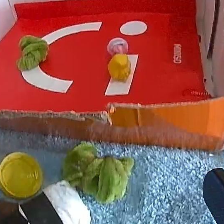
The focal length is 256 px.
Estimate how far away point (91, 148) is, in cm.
15.8
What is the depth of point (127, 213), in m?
0.144
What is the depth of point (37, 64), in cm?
26.6
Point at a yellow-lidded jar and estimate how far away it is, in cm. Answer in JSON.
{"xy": [19, 175], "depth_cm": 16.1}
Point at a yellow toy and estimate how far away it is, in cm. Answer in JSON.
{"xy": [118, 66], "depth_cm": 21.9}
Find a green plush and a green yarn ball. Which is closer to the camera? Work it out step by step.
Green plush: at (99, 171), depth ≈ 14.1 cm
Green yarn ball: at (31, 52), depth ≈ 25.8 cm
Comparison: 14.1 < 25.8
Closer to the camera: green plush
